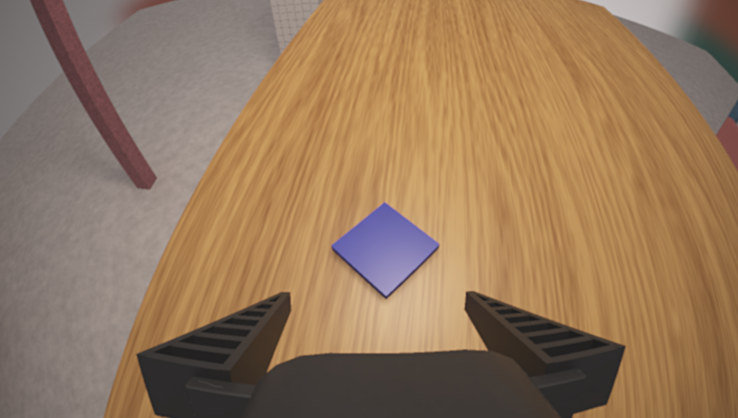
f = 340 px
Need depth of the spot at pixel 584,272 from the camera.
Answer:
28 centimeters from the camera.
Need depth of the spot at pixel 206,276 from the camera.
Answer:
30 centimeters from the camera.
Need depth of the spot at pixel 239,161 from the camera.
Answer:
39 centimeters from the camera.
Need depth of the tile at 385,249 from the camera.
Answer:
30 centimeters from the camera.
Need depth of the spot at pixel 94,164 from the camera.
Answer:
172 centimeters from the camera.
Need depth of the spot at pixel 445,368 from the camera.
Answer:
7 centimeters from the camera.
